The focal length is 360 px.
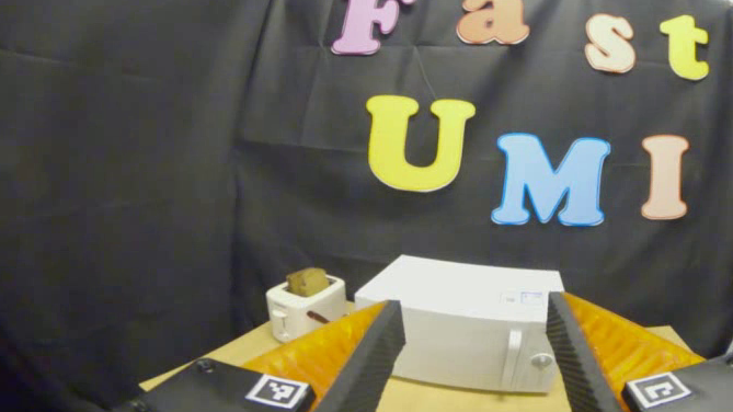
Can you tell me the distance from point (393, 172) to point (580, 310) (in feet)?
3.408

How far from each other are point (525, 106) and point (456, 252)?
597 mm

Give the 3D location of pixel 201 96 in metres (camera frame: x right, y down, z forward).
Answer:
(-0.586, -0.367, 1.042)

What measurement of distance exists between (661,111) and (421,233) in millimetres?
973

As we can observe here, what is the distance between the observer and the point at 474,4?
3.375ft

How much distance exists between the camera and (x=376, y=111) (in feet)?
3.716

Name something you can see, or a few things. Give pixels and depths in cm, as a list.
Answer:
- microwave (467, 329): 64.1 cm

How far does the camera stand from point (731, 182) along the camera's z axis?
0.711m

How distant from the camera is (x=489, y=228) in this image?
1078 mm

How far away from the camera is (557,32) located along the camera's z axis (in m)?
0.940

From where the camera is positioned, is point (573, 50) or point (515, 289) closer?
point (515, 289)

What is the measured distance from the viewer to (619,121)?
896mm

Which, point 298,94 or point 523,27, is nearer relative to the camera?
point 523,27

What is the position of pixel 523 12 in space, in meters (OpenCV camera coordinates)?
(0.523, -0.780, 0.970)

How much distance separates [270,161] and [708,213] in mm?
1589

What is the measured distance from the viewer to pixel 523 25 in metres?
0.976

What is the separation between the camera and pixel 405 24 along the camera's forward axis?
112.2 centimetres

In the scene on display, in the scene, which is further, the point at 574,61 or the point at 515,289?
the point at 574,61
